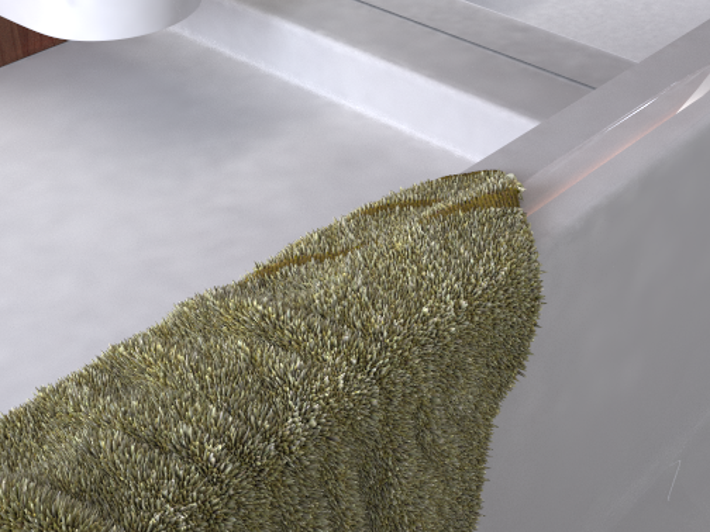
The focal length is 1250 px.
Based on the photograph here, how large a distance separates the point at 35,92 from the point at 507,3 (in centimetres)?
96

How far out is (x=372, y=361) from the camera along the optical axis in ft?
3.39

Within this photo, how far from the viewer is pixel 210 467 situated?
94 centimetres

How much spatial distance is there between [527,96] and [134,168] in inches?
28.1

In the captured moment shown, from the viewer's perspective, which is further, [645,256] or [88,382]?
[645,256]

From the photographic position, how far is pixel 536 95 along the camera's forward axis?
86.2 inches

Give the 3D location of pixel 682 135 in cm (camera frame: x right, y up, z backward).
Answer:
(36, 14, -135)

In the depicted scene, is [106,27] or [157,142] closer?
[106,27]

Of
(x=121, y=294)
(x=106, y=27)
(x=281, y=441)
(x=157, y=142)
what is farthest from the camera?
(x=157, y=142)

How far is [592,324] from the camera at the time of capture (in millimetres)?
1317

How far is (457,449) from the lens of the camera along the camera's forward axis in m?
1.13

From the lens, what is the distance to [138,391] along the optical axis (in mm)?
1038

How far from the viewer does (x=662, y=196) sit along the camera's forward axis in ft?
4.39

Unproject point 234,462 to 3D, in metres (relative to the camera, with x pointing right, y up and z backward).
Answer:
(-0.09, -0.15, -0.95)

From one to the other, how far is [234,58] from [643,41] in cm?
93

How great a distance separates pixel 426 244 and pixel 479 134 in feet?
3.61

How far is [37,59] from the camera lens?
265 centimetres

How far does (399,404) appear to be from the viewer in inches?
41.1

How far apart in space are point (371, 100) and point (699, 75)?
101cm

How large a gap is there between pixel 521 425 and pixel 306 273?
0.29 m

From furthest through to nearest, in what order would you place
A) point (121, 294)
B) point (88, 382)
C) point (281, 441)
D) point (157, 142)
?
point (157, 142) → point (121, 294) → point (88, 382) → point (281, 441)

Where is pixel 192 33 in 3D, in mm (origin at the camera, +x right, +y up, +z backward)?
(-346, 500, -2712)
